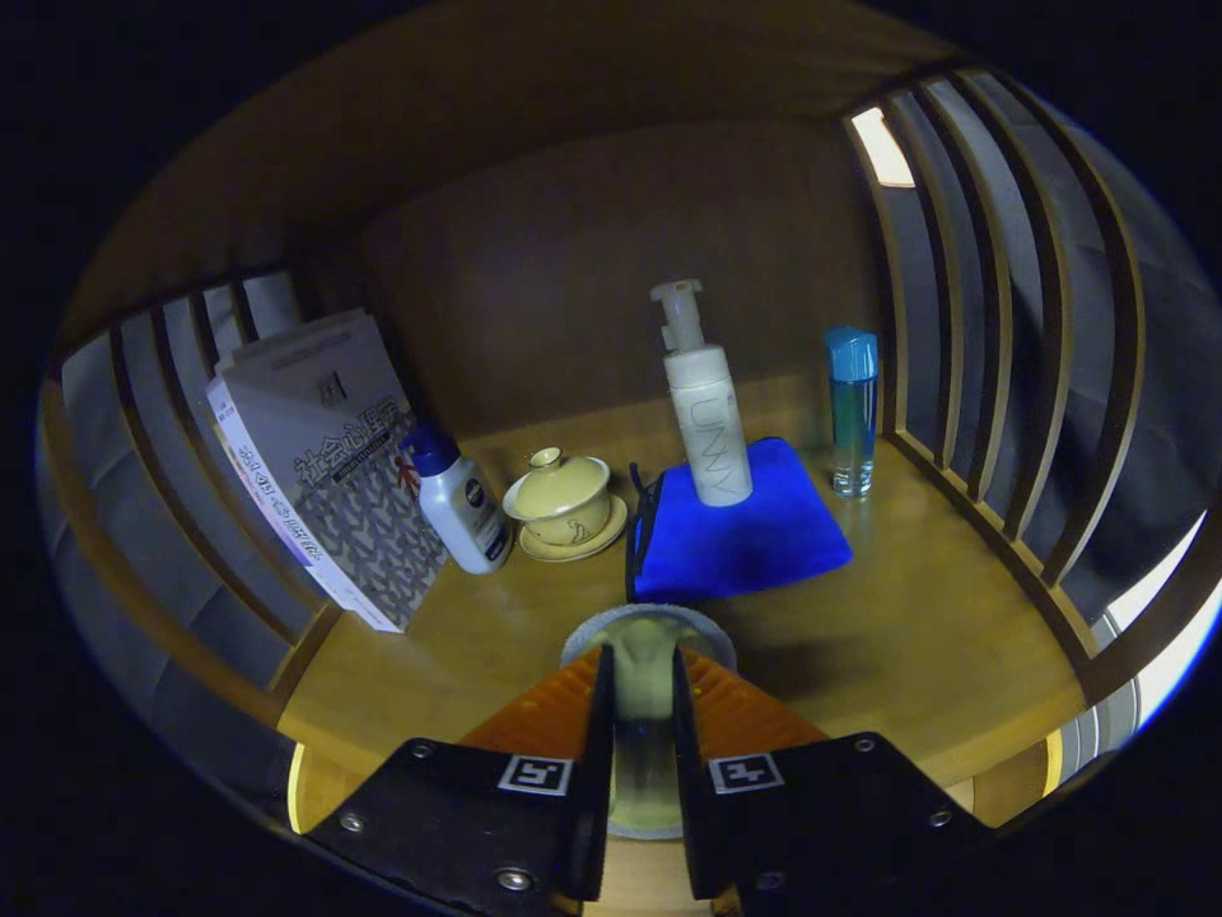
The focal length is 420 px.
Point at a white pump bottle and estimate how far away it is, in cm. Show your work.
Location: (707, 433)
Edge pixels: (671, 400), (733, 387)
Span in pixels = sqrt((733 - 671)**2 + (400 - 387)**2) = 63 px
Actual span ~ 4.3 cm
Depth = focal length * actual span / span in pixels = 420 * 4.3 / 63 = 28.7 cm
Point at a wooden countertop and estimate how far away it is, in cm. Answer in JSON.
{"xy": [932, 637], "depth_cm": 17.0}
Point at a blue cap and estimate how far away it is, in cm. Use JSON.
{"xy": [430, 451], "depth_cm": 26.5}
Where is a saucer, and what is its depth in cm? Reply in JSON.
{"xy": [579, 549], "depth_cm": 29.6}
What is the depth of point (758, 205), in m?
0.255
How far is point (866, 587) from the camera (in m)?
0.218
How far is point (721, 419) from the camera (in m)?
0.276
